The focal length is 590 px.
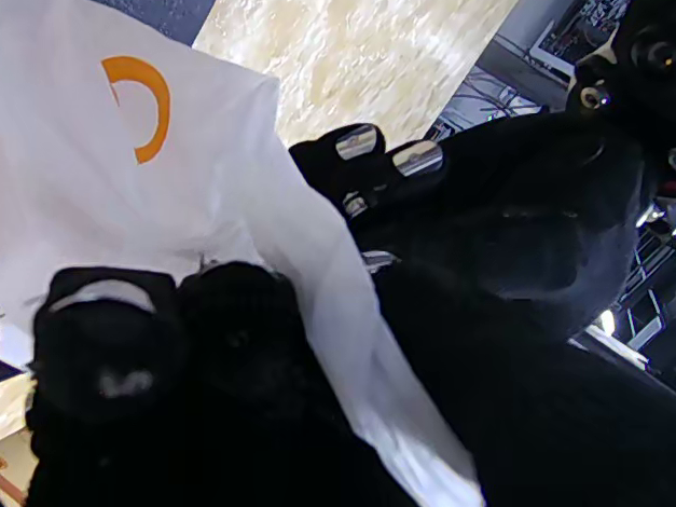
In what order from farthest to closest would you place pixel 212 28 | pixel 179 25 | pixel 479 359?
pixel 212 28 → pixel 179 25 → pixel 479 359

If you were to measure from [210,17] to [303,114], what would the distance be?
193mm

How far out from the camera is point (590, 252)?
0.20m

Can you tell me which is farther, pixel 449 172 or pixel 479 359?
pixel 449 172

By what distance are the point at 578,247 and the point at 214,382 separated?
0.14 metres

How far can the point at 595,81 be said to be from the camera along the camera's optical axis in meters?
0.23

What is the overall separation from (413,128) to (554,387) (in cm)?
80.9

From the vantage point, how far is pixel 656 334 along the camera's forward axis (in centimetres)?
354.5

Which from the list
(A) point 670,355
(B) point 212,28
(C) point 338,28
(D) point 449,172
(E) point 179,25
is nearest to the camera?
(D) point 449,172

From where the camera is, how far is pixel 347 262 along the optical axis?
3.78 inches

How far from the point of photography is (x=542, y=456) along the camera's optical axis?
0.217 ft

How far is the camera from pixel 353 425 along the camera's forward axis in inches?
3.57

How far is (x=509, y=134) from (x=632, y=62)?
0.04 meters

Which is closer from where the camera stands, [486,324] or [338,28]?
[486,324]

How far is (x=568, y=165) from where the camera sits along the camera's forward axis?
21.3 cm

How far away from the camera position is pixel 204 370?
0.09 m

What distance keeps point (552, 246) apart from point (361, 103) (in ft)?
1.51

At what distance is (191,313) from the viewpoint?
88 mm

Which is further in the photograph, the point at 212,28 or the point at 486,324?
the point at 212,28

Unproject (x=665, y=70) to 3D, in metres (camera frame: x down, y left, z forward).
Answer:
(-0.055, -0.097, 0.193)

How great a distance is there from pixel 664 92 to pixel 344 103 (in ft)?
1.32

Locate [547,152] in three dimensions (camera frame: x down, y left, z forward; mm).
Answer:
(-35, -71, 219)

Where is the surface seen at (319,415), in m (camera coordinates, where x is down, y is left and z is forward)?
(0.024, 0.003, 0.090)
